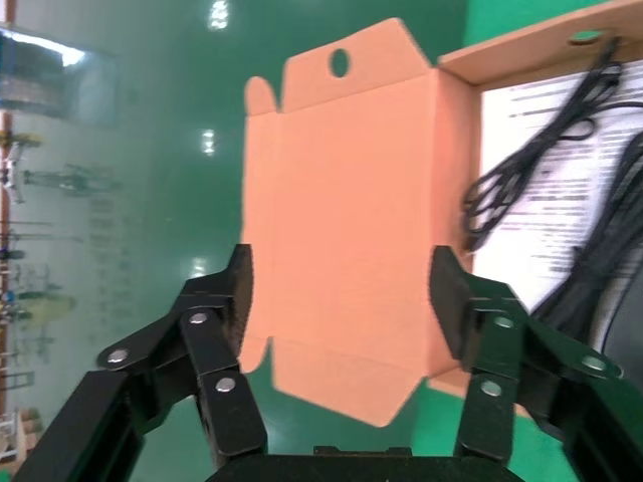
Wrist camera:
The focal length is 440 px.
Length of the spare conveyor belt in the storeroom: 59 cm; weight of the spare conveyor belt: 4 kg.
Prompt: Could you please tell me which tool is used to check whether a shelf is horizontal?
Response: A spirit level.

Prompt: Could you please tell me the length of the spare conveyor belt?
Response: 59 cm

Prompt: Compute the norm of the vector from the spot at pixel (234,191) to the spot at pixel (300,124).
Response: approx 17.4 centimeters

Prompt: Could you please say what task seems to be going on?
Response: The gripper seems to be positioned over the open flap of a cardboard box, perhaps to close it.

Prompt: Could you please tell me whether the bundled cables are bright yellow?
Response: No, they are black.

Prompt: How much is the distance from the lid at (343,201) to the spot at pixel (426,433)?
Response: 20.8 centimeters

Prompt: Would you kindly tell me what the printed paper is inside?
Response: The open cardboard box.

